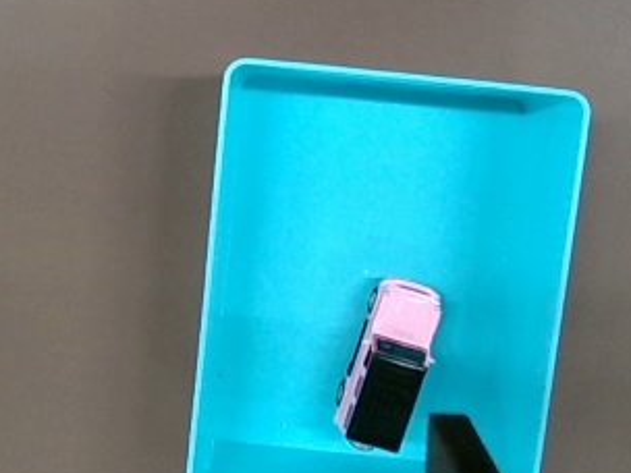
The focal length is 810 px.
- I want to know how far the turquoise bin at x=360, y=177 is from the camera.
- approximately 62.8 cm
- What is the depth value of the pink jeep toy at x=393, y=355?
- approximately 58.9 cm
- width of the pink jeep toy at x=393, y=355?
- approximately 5.1 cm
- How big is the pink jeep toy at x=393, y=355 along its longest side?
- approximately 12.5 cm
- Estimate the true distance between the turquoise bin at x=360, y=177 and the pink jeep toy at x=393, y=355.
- approximately 13.6 cm
